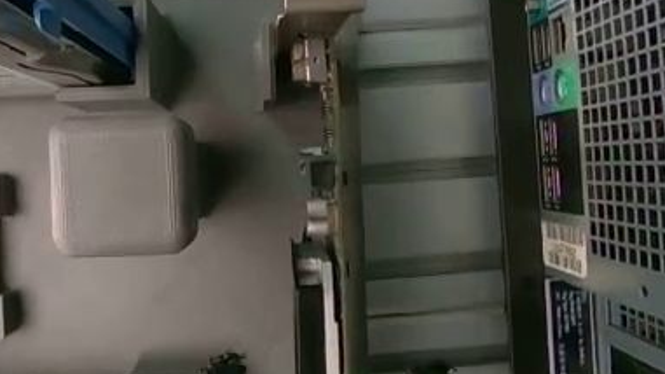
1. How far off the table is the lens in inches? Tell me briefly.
The camera is at 11 inches.
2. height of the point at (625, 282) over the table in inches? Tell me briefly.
It's 3 inches up.
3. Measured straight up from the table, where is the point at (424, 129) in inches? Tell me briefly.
It's 0 inches up.
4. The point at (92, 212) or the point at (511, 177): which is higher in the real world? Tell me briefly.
It's the point at (92, 212).
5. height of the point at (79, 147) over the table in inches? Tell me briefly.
It's 6 inches up.
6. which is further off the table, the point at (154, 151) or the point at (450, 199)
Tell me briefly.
The point at (154, 151) is higher.
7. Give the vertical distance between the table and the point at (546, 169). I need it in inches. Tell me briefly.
Its height is 1 inch.
